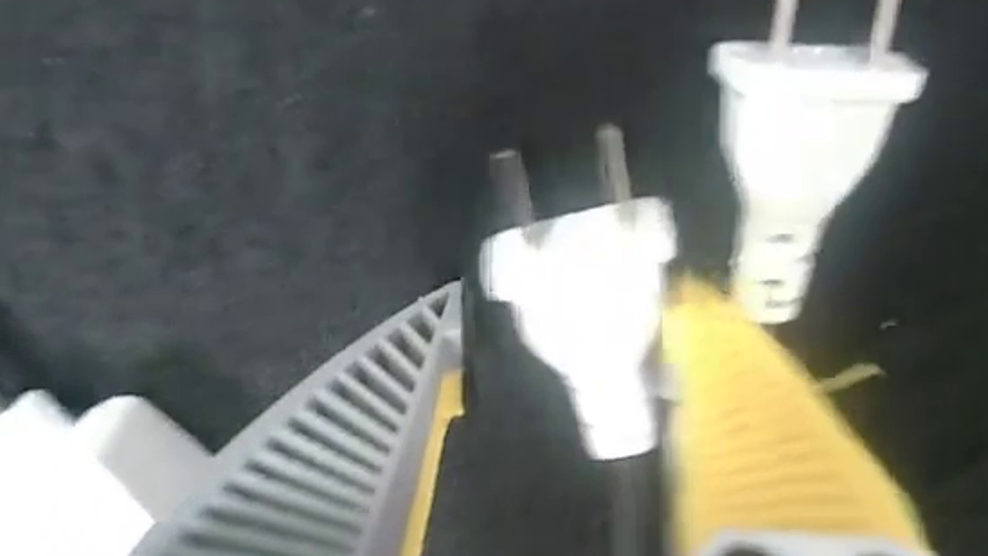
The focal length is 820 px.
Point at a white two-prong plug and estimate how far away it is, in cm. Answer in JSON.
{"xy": [578, 276], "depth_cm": 10.8}
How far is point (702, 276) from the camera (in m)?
0.116
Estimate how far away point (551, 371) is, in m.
0.124
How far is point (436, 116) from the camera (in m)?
0.112
